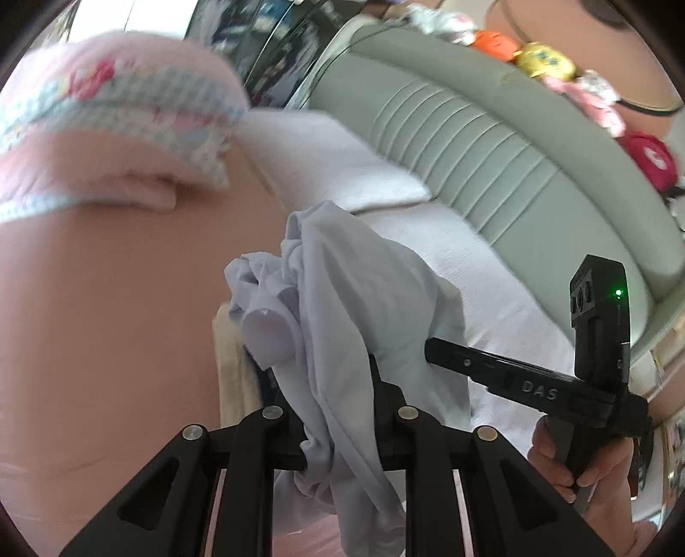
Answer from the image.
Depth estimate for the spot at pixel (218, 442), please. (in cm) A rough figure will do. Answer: Approximately 7cm.
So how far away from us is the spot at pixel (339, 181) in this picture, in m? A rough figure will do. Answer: It's about 0.58m away.
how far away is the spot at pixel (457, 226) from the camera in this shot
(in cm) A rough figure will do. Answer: That's 61cm.
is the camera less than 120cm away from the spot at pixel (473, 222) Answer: Yes.
